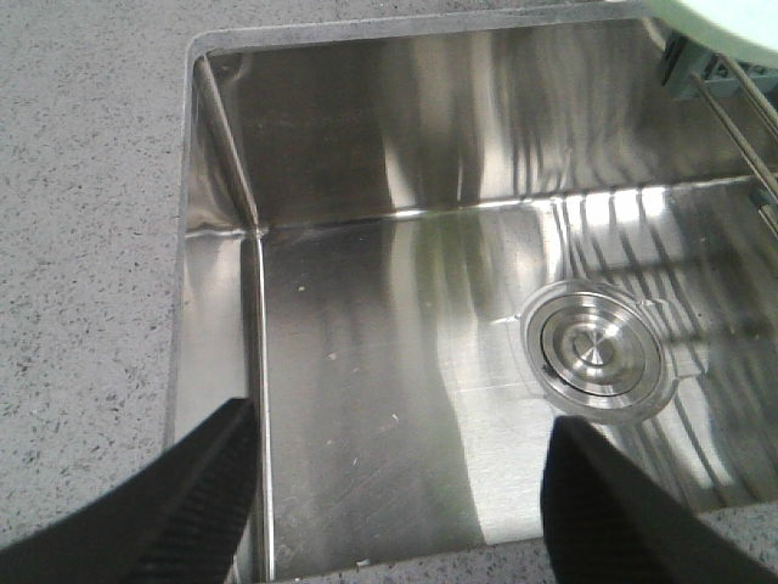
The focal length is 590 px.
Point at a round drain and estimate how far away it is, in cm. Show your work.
Position in the image: (592, 347)
Opposite edges: (529, 355), (660, 346)
Apparent span = √((660 − 529)² + (355 − 346)²) = 131 px
True span ≈ 11.4 cm
Distance from the camera = focal length × true span ÷ apparent span = 590 × 11.4 ÷ 131 = 51.3 cm
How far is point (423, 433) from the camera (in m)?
0.455
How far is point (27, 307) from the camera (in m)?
0.276
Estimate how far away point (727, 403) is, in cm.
48.3
